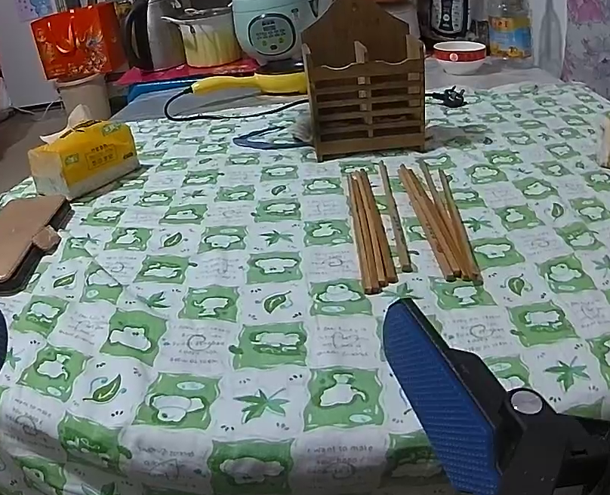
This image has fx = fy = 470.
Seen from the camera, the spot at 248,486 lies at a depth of 0.234 meters.
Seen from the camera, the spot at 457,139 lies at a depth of 0.589 meters.
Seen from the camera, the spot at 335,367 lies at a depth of 0.279 meters.
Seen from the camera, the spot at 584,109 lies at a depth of 0.660 meters.
